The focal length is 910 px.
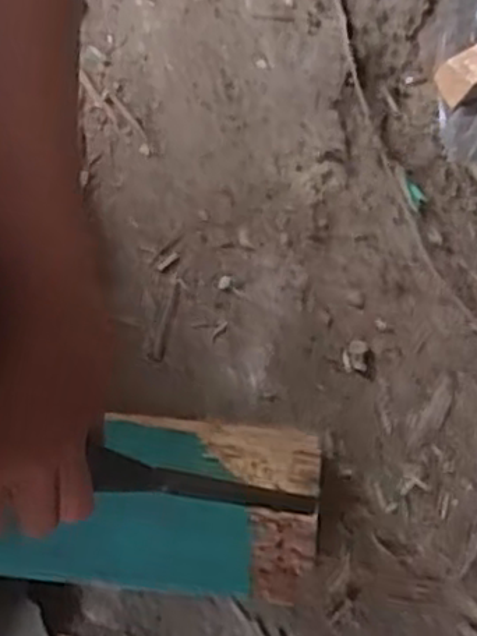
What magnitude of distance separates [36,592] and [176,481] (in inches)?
5.58

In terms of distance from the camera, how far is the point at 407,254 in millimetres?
626

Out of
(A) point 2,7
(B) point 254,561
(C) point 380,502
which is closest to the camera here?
(A) point 2,7

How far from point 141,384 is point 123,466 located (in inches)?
5.82

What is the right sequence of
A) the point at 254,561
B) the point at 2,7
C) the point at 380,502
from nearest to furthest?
the point at 2,7
the point at 254,561
the point at 380,502

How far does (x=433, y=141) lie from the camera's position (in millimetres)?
652

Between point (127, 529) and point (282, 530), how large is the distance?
8.6 centimetres

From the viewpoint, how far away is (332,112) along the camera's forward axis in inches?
25.04

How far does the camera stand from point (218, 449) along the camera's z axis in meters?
0.528

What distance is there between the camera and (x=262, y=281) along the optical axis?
602 millimetres

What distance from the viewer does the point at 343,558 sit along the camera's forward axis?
0.569m

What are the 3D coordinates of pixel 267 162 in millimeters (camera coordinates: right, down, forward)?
(19, -106, 615)

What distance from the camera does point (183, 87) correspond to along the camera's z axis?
0.625 m

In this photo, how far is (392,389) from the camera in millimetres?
604

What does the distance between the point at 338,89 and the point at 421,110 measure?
0.219 feet

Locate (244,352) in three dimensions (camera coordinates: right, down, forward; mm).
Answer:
(3, 21, 588)

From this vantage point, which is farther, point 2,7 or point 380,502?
point 380,502

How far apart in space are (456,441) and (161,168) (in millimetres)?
263

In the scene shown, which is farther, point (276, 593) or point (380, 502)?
point (380, 502)

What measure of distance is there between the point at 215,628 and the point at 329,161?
308 millimetres

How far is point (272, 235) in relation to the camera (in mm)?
608

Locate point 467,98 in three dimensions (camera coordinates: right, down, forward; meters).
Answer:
(0.161, -0.155, 0.643)
